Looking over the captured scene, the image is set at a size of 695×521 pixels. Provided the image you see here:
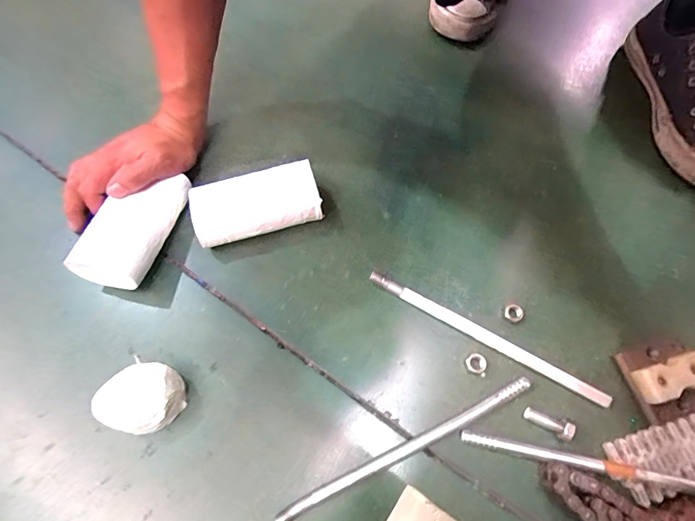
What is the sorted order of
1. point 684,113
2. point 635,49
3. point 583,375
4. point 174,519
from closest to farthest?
1. point 174,519
2. point 583,375
3. point 684,113
4. point 635,49

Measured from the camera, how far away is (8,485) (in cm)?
34.1

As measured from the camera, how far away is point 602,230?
0.454 meters

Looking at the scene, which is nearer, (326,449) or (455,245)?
(326,449)

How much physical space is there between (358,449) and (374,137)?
1.173 feet

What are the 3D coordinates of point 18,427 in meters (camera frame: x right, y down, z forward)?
(-0.294, 0.149, 0.356)

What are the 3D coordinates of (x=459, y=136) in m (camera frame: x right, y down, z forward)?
(0.141, -0.157, 0.502)

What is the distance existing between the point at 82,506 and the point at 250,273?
0.245m

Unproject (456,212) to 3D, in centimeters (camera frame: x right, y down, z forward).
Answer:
(12.6, -5.6, 45.7)

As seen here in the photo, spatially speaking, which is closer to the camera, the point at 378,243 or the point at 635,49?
the point at 378,243

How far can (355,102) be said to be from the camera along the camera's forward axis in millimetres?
533

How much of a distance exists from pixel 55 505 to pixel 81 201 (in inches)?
10.88

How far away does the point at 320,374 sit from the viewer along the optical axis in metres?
0.388

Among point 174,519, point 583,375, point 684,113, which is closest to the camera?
point 174,519

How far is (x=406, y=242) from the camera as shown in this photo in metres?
0.440

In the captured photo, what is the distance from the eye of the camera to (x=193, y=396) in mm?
371

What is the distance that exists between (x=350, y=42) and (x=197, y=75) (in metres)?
0.293

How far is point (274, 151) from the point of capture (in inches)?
19.24

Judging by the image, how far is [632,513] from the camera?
32.0 centimetres

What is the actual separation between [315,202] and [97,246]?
0.219 metres

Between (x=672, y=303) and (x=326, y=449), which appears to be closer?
(x=326, y=449)

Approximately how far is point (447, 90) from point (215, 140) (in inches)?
12.18

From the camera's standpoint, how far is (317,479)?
347 mm
